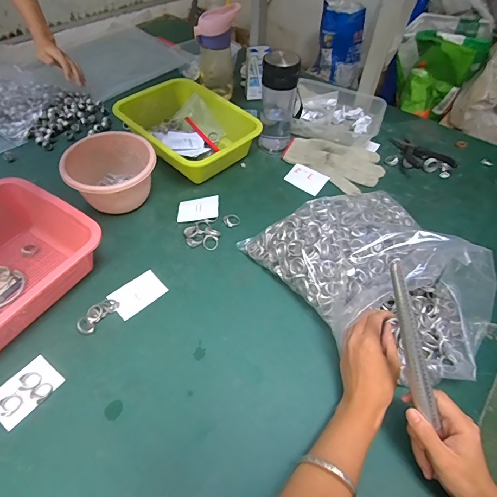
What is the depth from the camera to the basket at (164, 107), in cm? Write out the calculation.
Opposite edges: (144, 89), (239, 161)
Real size parallel to the image plane ~ 24.0 cm
Size in the image = sqrt((239 - 144)**2 + (161 - 89)**2) = 119 px
Focal length ~ 360 px
Distance = focal length * real size / size in the image = 360 * 24.0 / 119 = 72.6 cm
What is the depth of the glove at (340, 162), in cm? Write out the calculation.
Opposite edges: (294, 138), (377, 183)
Real size parallel to the image plane ~ 19.3 cm
Size in the image = sqrt((377 - 294)**2 + (183 - 138)**2) = 94 px
Distance = focal length * real size / size in the image = 360 * 19.3 / 94 = 73.9 cm
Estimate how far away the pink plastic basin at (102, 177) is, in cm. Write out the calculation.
Opposite edges: (58, 164), (156, 164)
Real size parallel to the image plane ~ 17.0 cm
Size in the image = 156 - 58 = 98 px
Distance = focal length * real size / size in the image = 360 * 17.0 / 98 = 62.4 cm
